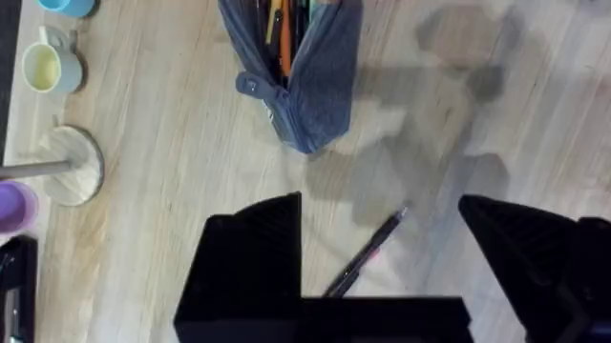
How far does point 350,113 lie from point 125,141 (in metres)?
0.275

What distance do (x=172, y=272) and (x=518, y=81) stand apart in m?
0.428

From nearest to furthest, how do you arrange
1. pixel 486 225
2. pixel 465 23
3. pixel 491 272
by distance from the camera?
pixel 486 225
pixel 465 23
pixel 491 272

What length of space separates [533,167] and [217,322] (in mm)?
325

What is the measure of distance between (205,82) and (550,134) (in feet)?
1.143

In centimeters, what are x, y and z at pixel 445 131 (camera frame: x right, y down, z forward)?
(13.8, -4.3, 33.6)

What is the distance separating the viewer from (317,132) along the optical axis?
1.036 feet

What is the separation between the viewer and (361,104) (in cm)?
35.2

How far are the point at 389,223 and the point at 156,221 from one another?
27.8cm

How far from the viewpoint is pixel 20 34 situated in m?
0.442

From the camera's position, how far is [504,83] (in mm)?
319

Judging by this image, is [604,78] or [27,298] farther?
[27,298]

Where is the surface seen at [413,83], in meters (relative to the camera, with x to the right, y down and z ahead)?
(0.108, -0.089, 0.338)

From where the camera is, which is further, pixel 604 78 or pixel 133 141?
pixel 133 141

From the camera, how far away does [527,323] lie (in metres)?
0.153

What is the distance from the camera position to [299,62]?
0.277 m

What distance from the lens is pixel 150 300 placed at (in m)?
0.443

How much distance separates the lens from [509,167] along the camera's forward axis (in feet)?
1.073

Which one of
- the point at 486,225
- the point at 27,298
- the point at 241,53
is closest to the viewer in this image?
the point at 486,225

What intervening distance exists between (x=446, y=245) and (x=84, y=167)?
0.432 m

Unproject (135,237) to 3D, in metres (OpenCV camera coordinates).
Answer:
(-0.211, 0.079, 0.437)

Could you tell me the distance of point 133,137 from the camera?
42.1 cm

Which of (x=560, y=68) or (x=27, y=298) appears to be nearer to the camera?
(x=560, y=68)
